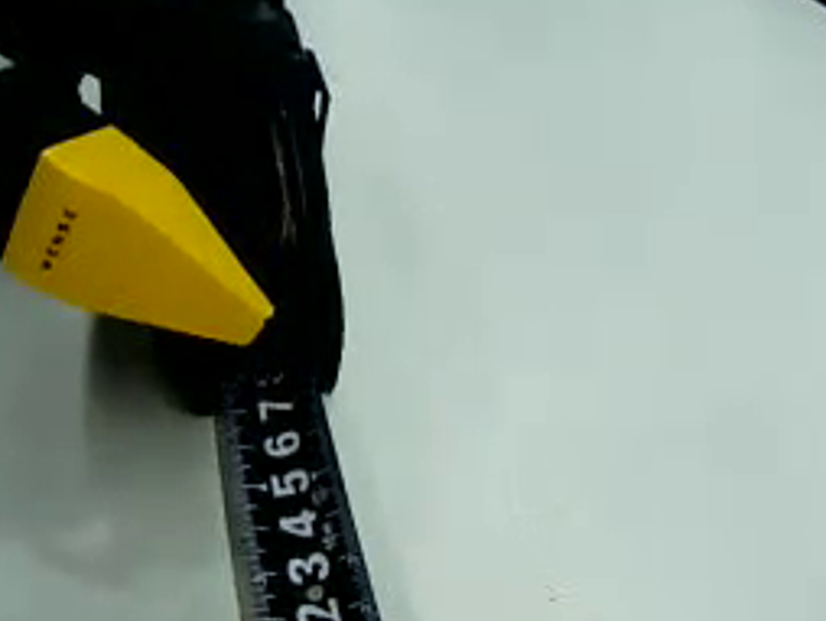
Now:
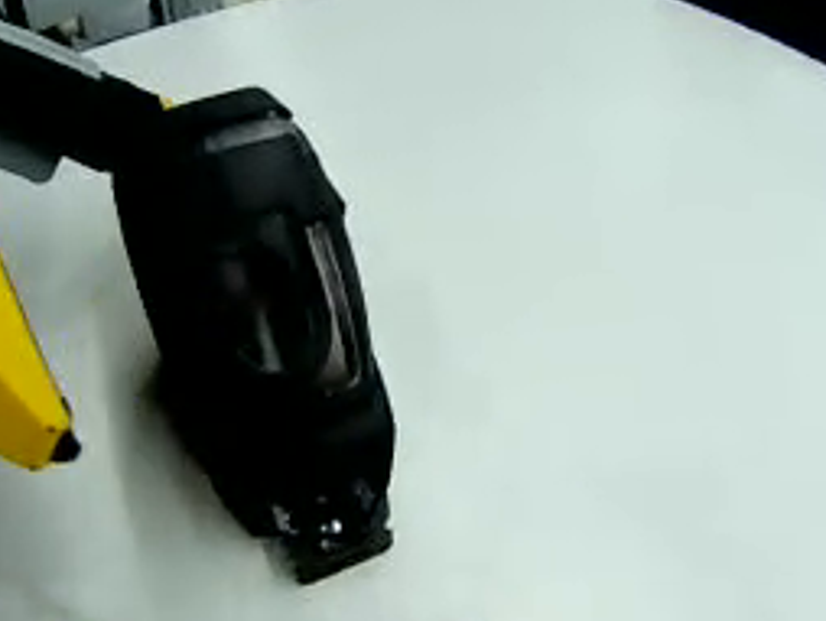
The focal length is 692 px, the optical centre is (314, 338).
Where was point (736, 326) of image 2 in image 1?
[743, 295]
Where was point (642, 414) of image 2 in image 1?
[617, 362]
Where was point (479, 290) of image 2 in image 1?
[479, 210]
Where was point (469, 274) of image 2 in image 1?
[473, 193]
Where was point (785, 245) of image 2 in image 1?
[817, 226]
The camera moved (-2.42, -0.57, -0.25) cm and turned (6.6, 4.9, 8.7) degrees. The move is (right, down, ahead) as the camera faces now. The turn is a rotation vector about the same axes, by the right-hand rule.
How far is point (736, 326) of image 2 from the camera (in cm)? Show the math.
In image 1: (743, 295)
Lens distortion: too large to triangulate
Depth by eye ≈ 18.8 cm
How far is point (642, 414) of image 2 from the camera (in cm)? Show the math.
In image 1: (617, 362)
Lens distortion: too large to triangulate
Depth by eye ≈ 17.1 cm
